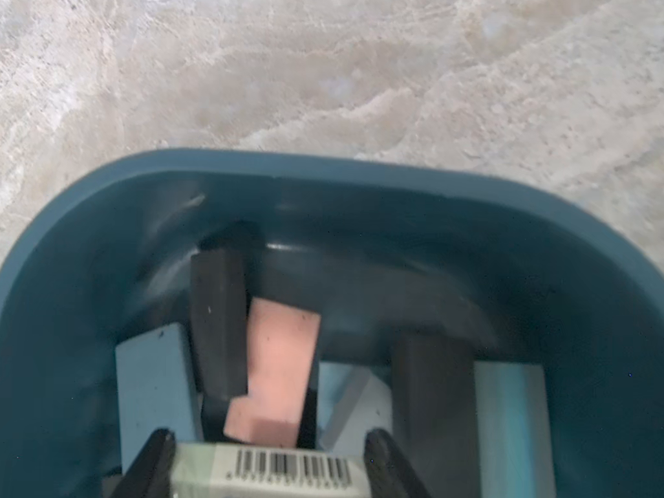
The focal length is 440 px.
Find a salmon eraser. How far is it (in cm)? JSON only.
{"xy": [282, 328], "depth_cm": 14.8}
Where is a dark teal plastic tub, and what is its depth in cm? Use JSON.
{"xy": [394, 248], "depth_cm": 15.0}
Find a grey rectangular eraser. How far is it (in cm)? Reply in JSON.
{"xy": [218, 269], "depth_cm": 14.7}
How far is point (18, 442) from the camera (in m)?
0.119
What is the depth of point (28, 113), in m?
0.191
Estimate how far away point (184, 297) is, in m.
0.162
